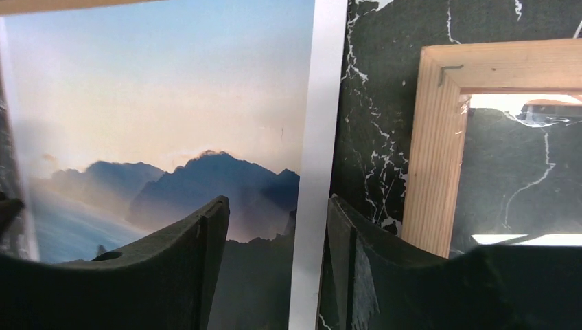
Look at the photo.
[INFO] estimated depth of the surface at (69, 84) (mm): 226
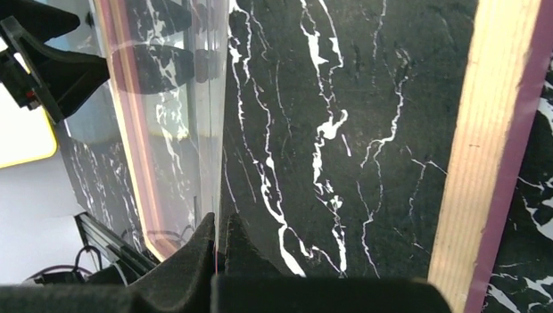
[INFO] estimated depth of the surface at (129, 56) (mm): 349
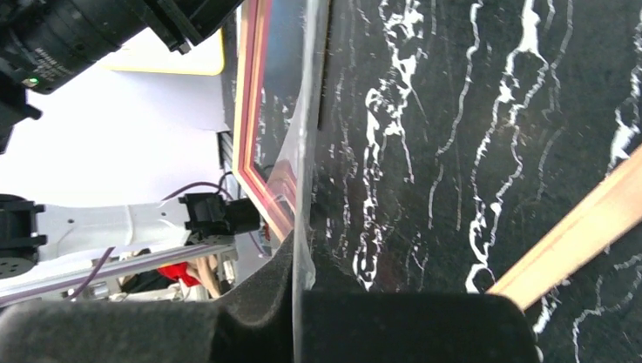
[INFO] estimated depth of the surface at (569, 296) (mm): 199
